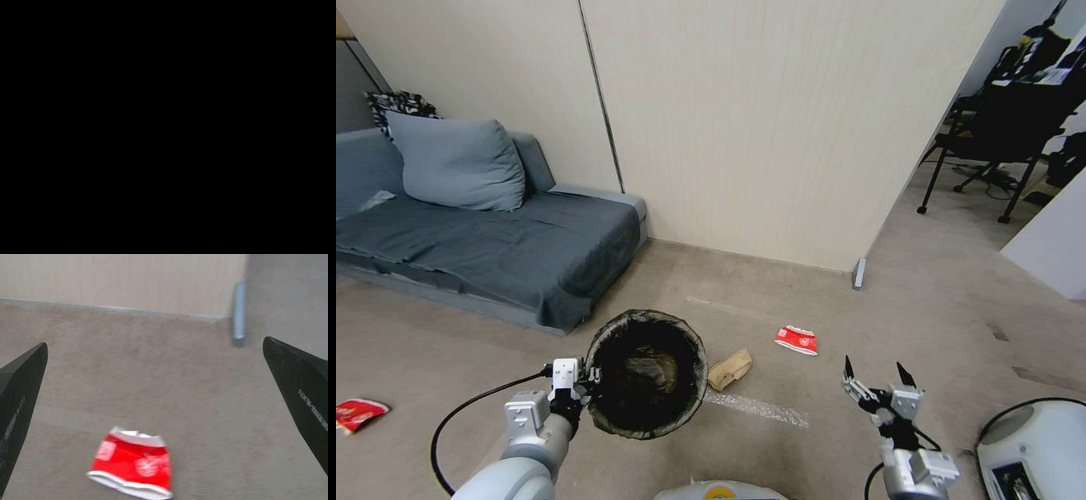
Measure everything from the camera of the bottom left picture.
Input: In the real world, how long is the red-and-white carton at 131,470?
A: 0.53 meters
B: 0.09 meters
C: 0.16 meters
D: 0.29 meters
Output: C
